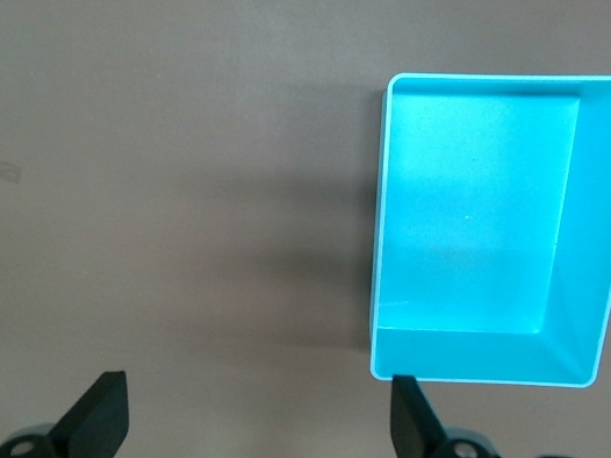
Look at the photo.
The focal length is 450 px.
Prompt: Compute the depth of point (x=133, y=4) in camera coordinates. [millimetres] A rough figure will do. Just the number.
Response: 492

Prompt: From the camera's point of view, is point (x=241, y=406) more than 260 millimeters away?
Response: yes

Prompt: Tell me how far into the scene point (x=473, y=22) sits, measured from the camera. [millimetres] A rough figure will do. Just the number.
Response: 489

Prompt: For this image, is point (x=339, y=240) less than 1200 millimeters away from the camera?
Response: yes

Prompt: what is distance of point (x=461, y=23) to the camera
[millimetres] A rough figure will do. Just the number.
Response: 490

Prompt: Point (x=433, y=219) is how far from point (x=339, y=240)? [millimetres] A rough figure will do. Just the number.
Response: 116

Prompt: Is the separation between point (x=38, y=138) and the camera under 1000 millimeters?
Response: yes

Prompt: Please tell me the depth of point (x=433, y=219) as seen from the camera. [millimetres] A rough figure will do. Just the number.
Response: 547

